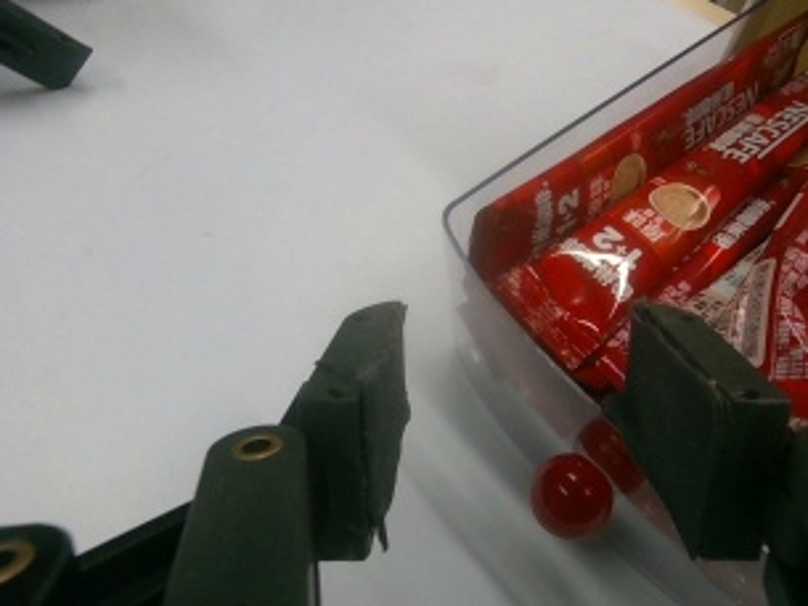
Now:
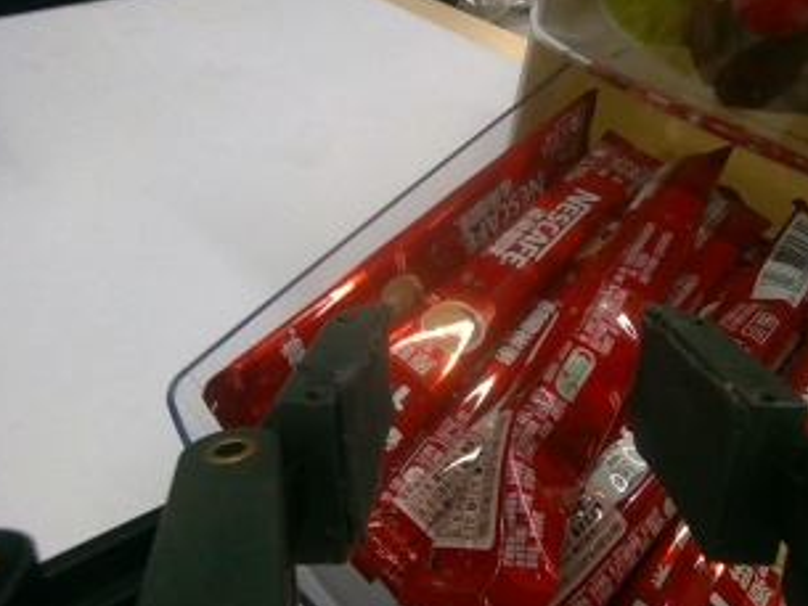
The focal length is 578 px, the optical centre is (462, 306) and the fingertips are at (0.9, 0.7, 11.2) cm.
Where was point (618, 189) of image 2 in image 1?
out of view
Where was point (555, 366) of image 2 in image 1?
[806, 233]
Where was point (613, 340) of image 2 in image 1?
out of view
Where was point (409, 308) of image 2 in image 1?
[634, 186]
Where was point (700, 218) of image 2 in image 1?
out of view
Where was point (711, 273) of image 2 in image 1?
out of view
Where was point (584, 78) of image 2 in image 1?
out of view
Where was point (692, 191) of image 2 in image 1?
out of view
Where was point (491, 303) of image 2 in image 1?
[716, 189]
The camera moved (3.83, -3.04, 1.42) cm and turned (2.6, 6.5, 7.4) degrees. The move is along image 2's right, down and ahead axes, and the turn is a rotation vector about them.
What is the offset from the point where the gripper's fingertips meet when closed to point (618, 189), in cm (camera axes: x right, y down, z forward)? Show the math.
In image 1: out of view, so can't triangulate
Depth by eye ≈ 17.5 cm
Right of the camera = (x - centre x) × depth / focal length = (618 - 462) × 17.5 / 578 = 4.7 cm
Down from the camera = (y - centre y) × depth / focal length = (189 - 306) × 17.5 / 578 = -3.5 cm
From the fingertips = (right, down, depth) - fingertips = (4.7, -3.5, 17.5) - (0.9, 0.7, 11.2) = (3.8, -4.2, 6.3) cm
Between the fingers? no
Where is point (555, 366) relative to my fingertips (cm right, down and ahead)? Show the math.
In image 1: (806, 233)
Lens distortion: small
Corrected for the turn = (806, 233) rotated by (-2.6, -6.5, -7.4) degrees = (711, 226)
Shift in x = 711 - 555 = 156 px
Pixels from centre = 711 - 462 = 249 px
Depth = (focal length × move right - pixels from centre × move ahead) / shift = (578 × 3.83 - 249 × 1.42) / 156 = (2213.74 - 353.58) / 156 = 1860.16 / 156 = 11.9 cm
Right of the camera = (x - centre x) × depth / focal length = (555 - 462) × 11.9 / 578 = 1.9 cm
Down from the camera = (y - centre y) × depth / focal length = (366 - 306) × 11.9 / 578 = 1.2 cm
From the fingertips = (right, down, depth) - fingertips = (1.9, 1.2, 11.9) - (0.9, 0.7, 11.2) = (1.0, 0.5, 0.7) cm
Between the fingers? yes
